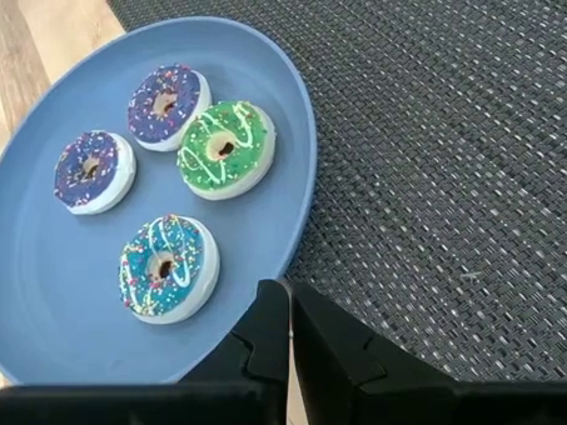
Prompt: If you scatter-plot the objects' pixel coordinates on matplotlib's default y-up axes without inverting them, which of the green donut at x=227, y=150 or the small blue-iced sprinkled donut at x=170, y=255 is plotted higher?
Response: the small blue-iced sprinkled donut

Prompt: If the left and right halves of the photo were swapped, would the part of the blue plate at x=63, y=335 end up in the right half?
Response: yes

